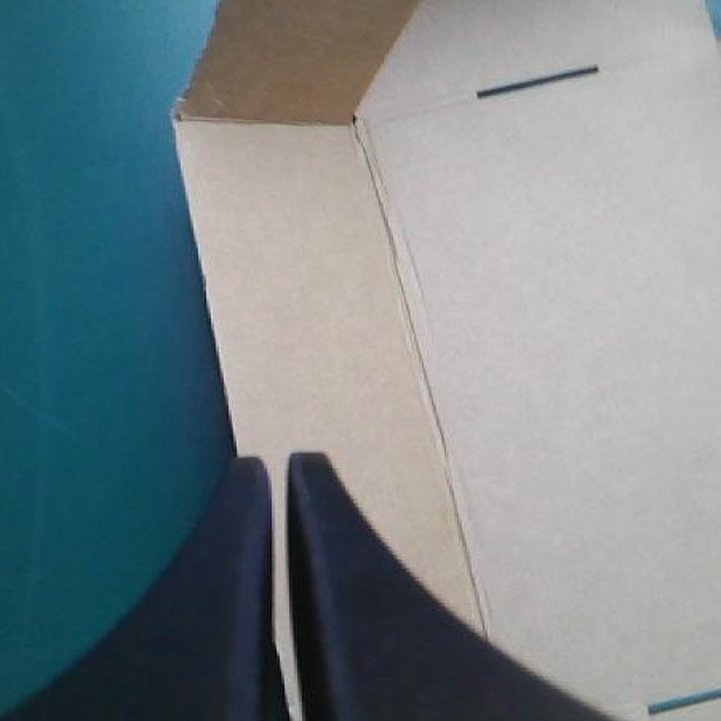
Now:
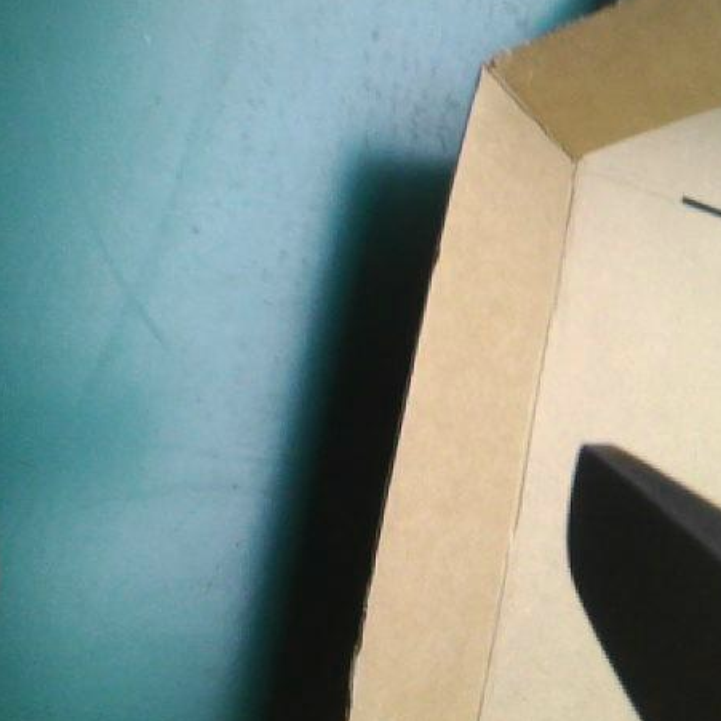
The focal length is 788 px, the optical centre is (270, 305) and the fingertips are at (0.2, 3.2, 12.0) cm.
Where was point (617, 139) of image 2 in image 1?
[365, 89]
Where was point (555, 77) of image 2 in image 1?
[239, 89]
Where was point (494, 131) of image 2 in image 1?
[221, 158]
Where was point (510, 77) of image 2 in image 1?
[204, 112]
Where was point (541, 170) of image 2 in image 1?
[306, 154]
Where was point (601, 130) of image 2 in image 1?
[339, 93]
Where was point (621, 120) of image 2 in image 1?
[341, 79]
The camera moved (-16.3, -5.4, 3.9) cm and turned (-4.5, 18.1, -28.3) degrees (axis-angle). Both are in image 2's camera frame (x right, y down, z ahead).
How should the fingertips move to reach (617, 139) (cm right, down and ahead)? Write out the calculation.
Match in image 1: (365, 89)
Lens distortion: small
With the camera's turn undone = (365, 89) rotated by (4.5, -18.1, 28.3) degrees = (232, 37)
Parallax in x = 232 - 617 = -385 px
Pixels from centre = 232 - 270 = -38 px
Depth = (focal length * move right - pixels from centre * move ahead) / parallax = (788 * (-16.3) - (-38) * 3.9) / (-385) = (-12844.4 - (-148.2)) / (-385) = -12696.2 / (-385) = 33.0 cm
Right of the camera = (x - centre x) * depth / focal length = (617 - 270) * 33.0 / 788 = 14.5 cm
Down from the camera = (y - centre y) * depth / focal length = (139 - 305) * 33.0 / 788 = -7.0 cm
From the fingertips = (right, down, depth) - fingertips = (14.5, -7.0, 33.0) - (0.2, 3.2, 12.0) = (14.3, -10.2, 21.0) cm
Between the fingers? no
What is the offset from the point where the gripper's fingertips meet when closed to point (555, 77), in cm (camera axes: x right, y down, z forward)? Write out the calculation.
Match in image 1: (239, 89)
Lens distortion: small
With the camera's turn undone = (239, 89) rotated by (4.5, -18.1, 28.3) degrees = (118, -39)
Parallax in x = 118 - 555 = -437 px
Pixels from centre = 118 - 270 = -152 px
Depth = (focal length * move right - pixels from centre * move ahead) / parallax = (788 * (-16.3) - (-152) * 3.9) / (-437) = (-12844.4 - (-592.8)) / (-437) = -12251.6 / (-437) = 28.0 cm
Right of the camera = (x - centre x) * depth / focal length = (555 - 270) * 28.0 / 788 = 10.1 cm
Down from the camera = (y - centre y) * depth / focal length = (77 - 305) * 28.0 / 788 = -8.1 cm
From the fingertips = (right, down, depth) - fingertips = (10.1, -8.1, 28.0) - (0.2, 3.2, 12.0) = (9.9, -11.3, 16.0) cm
Between the fingers? no
